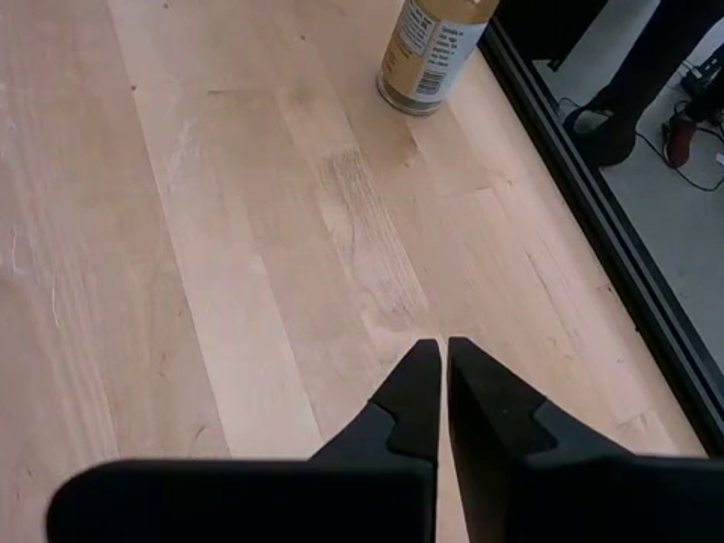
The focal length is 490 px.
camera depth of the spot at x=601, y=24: 83.6 in.
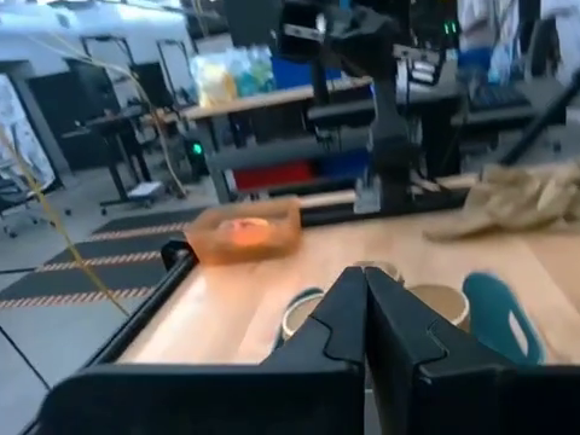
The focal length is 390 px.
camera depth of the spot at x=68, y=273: 123.4 in.
